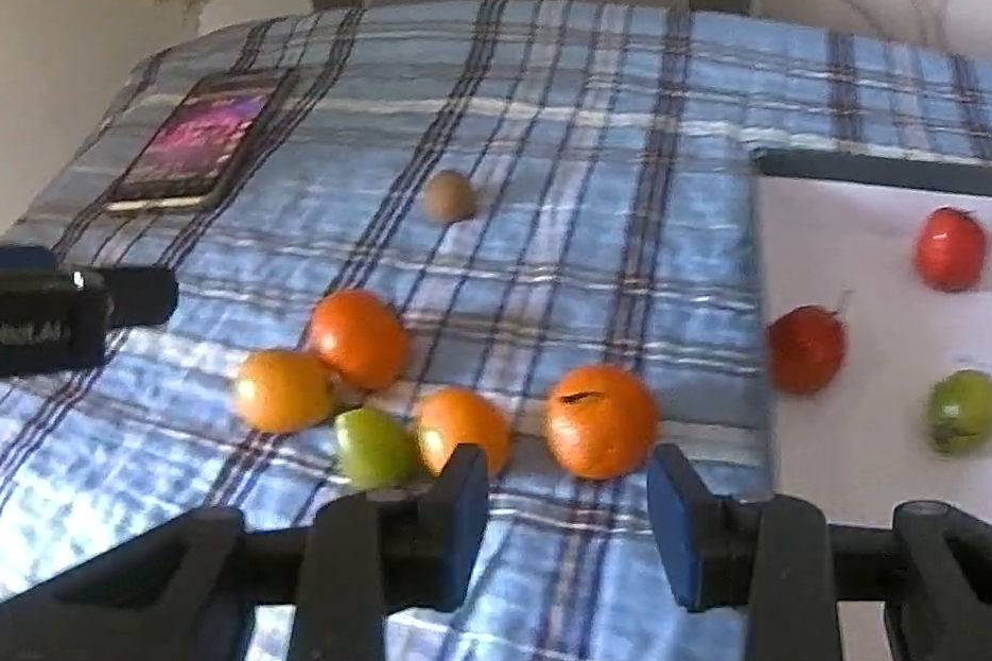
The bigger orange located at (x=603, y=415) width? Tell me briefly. Roughly 36 mm.
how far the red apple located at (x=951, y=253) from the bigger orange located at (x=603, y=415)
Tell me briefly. About 167 mm.
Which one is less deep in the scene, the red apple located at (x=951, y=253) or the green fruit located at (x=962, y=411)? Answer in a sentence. The green fruit is the nearer one.
